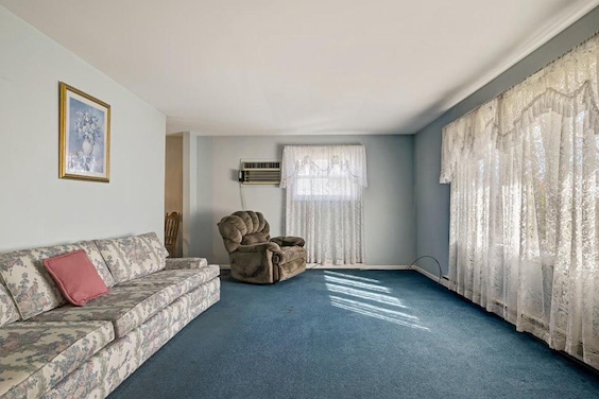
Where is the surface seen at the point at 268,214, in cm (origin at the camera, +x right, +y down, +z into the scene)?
(-57, 29, 561)

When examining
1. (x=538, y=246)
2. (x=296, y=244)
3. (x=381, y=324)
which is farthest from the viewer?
(x=296, y=244)

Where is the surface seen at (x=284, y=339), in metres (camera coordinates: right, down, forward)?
(-0.12, 1.15, 2.51)

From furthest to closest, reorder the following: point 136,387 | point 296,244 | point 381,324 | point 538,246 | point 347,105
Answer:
point 296,244 > point 347,105 > point 381,324 > point 538,246 > point 136,387

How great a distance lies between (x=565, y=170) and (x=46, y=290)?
11.8 feet

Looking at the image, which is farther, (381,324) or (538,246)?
(381,324)

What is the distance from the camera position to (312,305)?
3.41 m

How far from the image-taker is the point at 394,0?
1978 millimetres

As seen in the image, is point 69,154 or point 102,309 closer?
point 102,309

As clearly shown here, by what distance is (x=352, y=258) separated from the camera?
214 inches

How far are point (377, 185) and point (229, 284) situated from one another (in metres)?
3.05

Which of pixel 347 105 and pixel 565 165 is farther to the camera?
pixel 347 105

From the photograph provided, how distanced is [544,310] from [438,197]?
2.36m

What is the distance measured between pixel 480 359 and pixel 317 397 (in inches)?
50.1

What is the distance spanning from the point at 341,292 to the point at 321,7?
123 inches

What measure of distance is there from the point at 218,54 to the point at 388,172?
3742 millimetres

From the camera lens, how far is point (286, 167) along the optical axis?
5.50 m

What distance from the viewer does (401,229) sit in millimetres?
5507

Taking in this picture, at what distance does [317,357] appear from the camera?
7.20 ft

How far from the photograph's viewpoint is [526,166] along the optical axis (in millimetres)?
2532

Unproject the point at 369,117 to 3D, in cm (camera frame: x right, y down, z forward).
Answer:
(102, -120, 450)

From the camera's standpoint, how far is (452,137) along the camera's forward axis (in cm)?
388

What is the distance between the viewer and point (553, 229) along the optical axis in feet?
7.32
